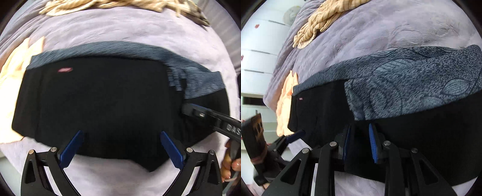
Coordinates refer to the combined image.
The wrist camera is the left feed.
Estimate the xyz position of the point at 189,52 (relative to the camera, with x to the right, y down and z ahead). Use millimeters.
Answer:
(185, -132, 170)

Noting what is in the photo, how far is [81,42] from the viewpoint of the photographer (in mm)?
158

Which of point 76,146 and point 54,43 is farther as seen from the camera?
point 54,43

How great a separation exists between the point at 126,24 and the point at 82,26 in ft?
0.372

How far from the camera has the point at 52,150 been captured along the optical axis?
0.198 feet

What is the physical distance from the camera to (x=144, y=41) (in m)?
0.166

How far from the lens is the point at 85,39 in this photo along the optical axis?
159mm

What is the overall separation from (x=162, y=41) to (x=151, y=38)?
28 mm

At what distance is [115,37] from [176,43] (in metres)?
0.151

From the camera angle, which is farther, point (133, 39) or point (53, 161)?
point (133, 39)

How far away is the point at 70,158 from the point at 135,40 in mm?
225

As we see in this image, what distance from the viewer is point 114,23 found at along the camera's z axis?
0.165 meters

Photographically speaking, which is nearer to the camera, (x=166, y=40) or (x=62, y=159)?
(x=62, y=159)

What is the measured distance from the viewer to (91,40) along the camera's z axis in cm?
16.0

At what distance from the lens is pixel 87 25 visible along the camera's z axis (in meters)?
0.162

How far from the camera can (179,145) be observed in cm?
6.7

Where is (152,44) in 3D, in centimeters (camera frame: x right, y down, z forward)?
(6.9, -12.6, 16.6)

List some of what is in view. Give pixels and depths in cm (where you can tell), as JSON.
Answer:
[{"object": "bed", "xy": [120, 30], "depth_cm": 16.5}, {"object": "pants", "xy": [98, 102]}]
